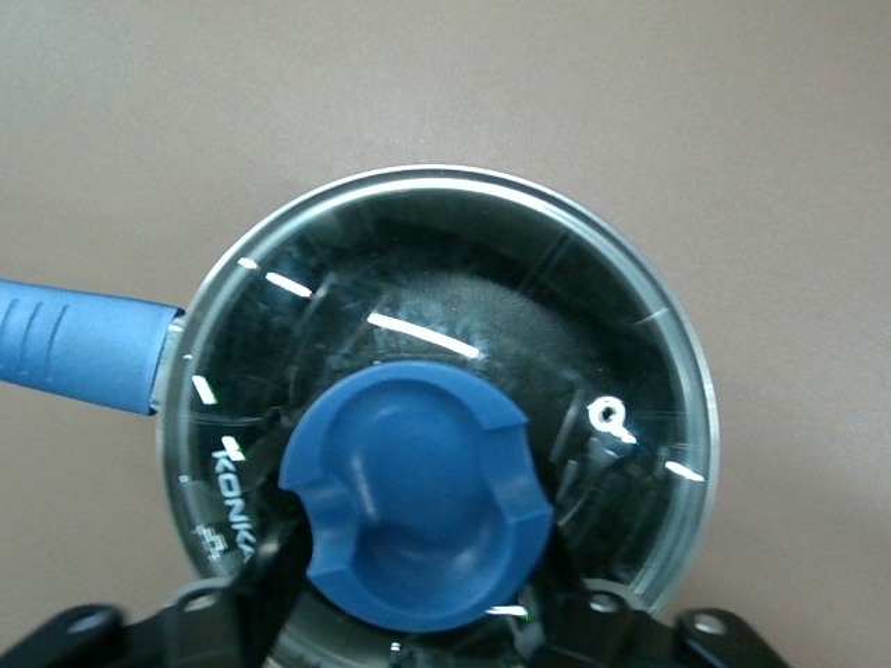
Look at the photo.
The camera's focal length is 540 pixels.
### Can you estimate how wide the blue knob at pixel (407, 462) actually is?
0.054 metres

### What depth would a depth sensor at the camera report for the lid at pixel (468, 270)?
The camera is 0.163 metres from the lid at pixel (468, 270).

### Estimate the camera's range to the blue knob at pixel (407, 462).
That's 0.129 metres.

